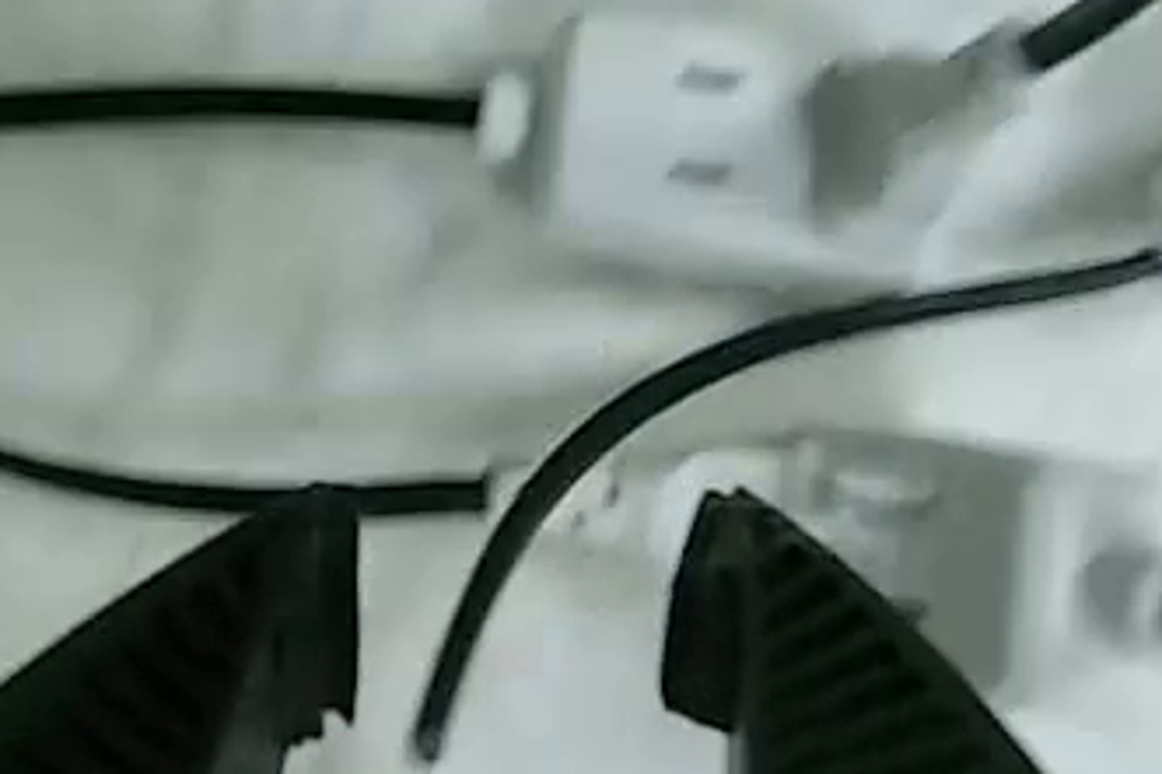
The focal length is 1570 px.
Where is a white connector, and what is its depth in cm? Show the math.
Position in the image: (677, 145)
Edges: (742, 281), (756, 32)
Size in pixels = √((756 − 742)² + (281 − 32)²) = 249 px
True size ≈ 3.3 cm
Distance = focal length × true size ÷ size in pixels = 1570 × 3.3 ÷ 249 = 20.8 cm
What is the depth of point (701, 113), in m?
0.206
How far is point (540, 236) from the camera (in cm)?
20.9
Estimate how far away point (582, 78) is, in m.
0.204
